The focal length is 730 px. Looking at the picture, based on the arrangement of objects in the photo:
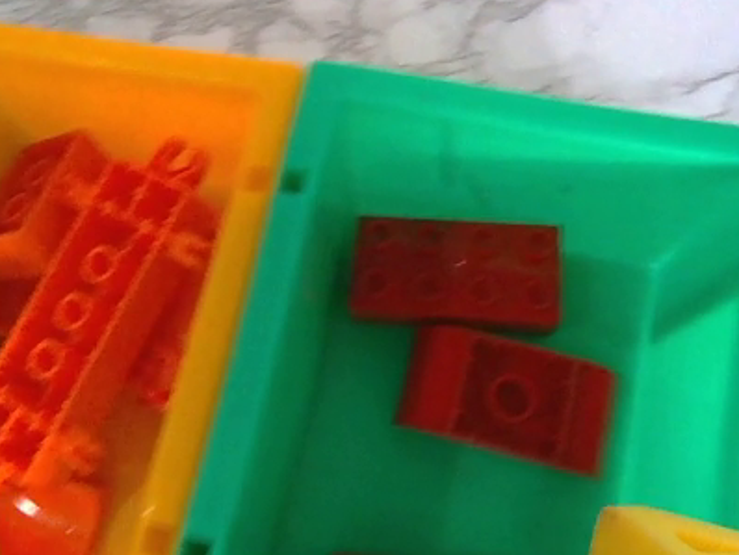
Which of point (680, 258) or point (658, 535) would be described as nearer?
point (658, 535)

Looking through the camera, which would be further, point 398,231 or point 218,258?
point 398,231

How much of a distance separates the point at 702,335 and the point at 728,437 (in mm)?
34

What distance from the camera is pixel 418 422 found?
0.220 meters

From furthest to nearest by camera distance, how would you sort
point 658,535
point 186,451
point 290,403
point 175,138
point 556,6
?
point 556,6, point 175,138, point 290,403, point 186,451, point 658,535

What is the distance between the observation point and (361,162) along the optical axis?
0.213 m

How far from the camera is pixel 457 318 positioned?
0.750 feet

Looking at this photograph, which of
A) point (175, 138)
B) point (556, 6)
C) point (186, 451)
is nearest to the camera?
point (186, 451)

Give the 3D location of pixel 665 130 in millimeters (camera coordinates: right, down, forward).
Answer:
(70, -35, 180)

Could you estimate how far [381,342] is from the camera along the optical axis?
24.5 cm

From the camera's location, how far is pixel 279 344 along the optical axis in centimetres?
17.0

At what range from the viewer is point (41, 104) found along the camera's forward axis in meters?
0.221

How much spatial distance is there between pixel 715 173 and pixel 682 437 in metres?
0.066

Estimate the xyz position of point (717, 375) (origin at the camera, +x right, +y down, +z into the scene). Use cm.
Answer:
(8.0, 2.3, 17.8)

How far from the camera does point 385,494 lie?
23.1 centimetres

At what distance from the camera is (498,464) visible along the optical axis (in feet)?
0.764

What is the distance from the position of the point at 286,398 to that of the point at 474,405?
0.060 m

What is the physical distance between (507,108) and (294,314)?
2.88 inches

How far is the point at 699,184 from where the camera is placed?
0.624ft

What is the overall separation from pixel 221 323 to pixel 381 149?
6.9 cm

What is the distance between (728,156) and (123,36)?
22.6cm

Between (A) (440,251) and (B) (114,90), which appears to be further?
(A) (440,251)

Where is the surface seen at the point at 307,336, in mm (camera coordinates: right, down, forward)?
(-18, 17, 205)
